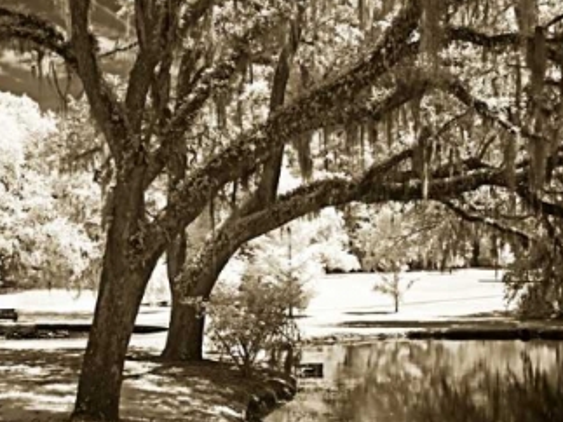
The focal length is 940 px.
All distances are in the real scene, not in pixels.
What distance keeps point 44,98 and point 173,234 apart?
5.20 metres

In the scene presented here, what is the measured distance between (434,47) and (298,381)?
46.3 feet

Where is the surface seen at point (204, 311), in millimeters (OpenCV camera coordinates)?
(-1674, 2193, 20519)

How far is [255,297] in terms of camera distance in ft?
69.3

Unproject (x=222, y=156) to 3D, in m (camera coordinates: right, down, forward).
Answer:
(-0.83, -0.76, 13.25)

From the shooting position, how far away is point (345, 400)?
21.1m

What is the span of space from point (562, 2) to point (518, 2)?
601cm

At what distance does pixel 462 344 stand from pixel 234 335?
16.5 m

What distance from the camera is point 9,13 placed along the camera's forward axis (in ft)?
43.0

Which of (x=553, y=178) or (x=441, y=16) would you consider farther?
(x=553, y=178)

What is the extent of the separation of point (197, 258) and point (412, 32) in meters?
7.81

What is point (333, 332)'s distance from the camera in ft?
120

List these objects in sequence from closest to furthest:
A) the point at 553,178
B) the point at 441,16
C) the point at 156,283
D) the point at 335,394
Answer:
the point at 441,16, the point at 553,178, the point at 335,394, the point at 156,283

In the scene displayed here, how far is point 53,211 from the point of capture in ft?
108

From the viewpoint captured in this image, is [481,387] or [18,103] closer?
[481,387]

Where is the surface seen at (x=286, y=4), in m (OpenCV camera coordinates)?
(0.08, -3.20, 14.82)

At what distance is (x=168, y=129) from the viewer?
1340cm

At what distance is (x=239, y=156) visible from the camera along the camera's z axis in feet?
43.3

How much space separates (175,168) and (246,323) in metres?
3.74

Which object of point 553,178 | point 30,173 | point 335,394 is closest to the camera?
point 553,178

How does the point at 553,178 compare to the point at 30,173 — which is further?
the point at 30,173

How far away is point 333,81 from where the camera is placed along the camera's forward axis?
12.9m

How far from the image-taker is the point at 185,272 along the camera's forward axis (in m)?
18.7
